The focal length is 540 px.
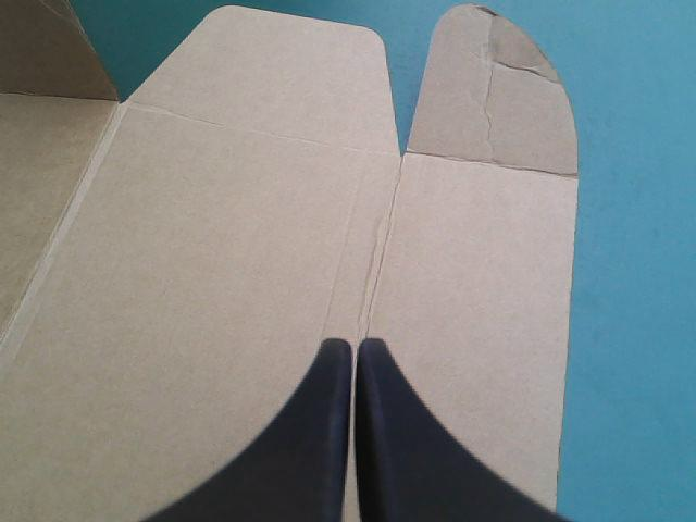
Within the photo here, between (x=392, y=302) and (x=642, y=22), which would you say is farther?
(x=642, y=22)

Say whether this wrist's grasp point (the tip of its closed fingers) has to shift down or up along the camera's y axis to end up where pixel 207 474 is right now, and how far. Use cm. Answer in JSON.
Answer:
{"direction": "down", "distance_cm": 7.1}

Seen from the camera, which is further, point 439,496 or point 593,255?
point 593,255

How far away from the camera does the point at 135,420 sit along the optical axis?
0.805 ft

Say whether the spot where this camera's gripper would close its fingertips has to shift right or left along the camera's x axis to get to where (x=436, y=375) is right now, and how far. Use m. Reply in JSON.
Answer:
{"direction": "right", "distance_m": 0.043}

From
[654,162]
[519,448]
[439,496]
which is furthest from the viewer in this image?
[654,162]

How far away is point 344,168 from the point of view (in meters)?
0.307

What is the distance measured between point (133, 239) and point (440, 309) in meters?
0.164

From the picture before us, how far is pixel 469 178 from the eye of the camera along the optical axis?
1.026ft

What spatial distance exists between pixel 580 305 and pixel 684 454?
0.078 metres

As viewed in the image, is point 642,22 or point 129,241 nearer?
point 129,241

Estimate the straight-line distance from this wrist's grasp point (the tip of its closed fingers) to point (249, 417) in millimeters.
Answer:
130

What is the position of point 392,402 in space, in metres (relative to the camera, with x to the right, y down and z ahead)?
(0.008, 0.028, 0.090)

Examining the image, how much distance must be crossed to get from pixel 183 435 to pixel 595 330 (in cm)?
20.3

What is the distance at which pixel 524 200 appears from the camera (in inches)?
11.97

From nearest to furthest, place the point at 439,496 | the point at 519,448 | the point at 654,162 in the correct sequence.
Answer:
1. the point at 439,496
2. the point at 519,448
3. the point at 654,162

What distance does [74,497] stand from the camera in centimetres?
24.0

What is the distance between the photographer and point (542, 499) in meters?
0.239

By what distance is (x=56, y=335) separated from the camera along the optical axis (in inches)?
10.37

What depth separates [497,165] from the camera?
0.315 metres

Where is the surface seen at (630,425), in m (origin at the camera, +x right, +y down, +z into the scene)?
(0.131, 0.088, 0.250)

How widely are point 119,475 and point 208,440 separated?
4.4 cm

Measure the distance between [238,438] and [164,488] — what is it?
3.8cm

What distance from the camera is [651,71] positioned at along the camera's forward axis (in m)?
0.336

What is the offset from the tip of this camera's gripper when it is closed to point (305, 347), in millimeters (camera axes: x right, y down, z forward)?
(-21, 21, 131)

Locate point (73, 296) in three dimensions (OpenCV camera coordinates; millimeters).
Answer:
(-136, 30, 269)

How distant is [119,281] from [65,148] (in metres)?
0.088
